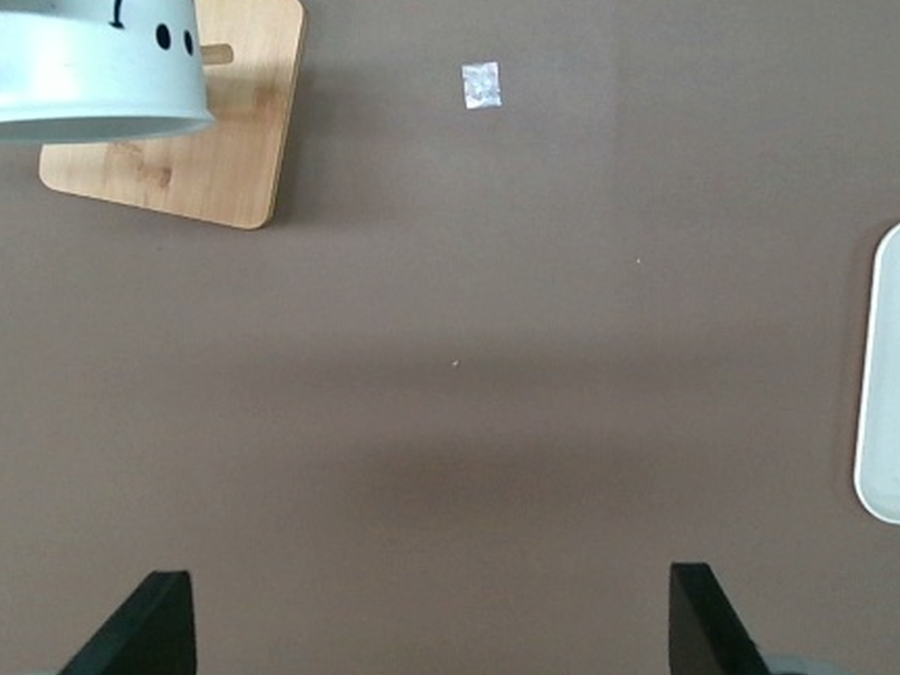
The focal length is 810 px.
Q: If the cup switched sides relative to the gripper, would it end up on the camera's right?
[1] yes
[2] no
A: [1] yes
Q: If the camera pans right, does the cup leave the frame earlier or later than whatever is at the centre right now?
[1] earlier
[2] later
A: [1] earlier
